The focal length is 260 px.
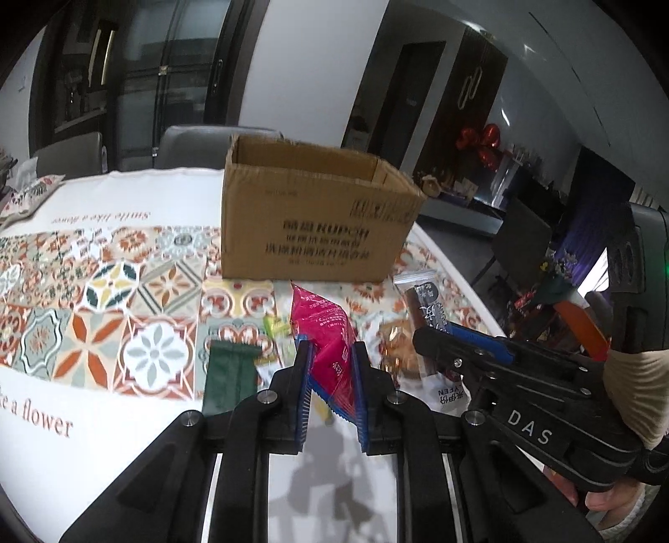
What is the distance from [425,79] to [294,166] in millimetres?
2833

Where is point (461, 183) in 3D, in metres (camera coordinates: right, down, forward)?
(1.383, -1.075, 2.335)

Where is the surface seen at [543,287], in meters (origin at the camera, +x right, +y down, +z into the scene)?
(0.577, 0.009, 0.523)

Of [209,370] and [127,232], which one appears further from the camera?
[127,232]

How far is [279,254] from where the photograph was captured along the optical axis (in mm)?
295

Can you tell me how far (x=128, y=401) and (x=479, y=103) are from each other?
3.02m

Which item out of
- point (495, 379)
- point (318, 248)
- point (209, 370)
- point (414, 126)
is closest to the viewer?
point (495, 379)

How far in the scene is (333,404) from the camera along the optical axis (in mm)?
110

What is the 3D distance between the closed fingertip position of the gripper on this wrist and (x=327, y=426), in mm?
121

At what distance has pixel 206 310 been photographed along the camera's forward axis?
0.27 m

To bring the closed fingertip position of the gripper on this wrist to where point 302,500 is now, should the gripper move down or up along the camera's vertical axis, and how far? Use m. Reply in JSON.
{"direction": "down", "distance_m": 0.138}

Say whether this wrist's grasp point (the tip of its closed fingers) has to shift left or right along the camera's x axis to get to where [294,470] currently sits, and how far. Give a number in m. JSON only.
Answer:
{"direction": "left", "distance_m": 0.030}

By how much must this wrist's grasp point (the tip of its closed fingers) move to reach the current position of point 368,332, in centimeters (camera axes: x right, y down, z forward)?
(4.4, 2.4, 17.3)

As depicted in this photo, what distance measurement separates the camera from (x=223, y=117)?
106.6 cm

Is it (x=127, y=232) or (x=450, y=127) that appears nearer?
(x=127, y=232)

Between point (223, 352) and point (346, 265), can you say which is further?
point (346, 265)

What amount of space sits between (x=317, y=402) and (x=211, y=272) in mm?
208

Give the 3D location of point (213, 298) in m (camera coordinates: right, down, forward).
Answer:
(-0.138, 0.017, 0.278)

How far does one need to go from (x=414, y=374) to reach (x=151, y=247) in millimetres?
394

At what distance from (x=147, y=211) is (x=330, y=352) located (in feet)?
1.50

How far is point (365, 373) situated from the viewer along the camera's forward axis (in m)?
0.09

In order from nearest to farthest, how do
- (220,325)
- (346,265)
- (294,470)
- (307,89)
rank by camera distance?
(294,470) → (220,325) → (346,265) → (307,89)

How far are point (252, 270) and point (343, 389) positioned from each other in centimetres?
22.7

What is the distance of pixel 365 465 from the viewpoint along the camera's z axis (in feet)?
0.61

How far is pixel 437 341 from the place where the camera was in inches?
5.38

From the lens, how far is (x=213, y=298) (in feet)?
0.91

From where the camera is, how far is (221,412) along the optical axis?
18.0cm
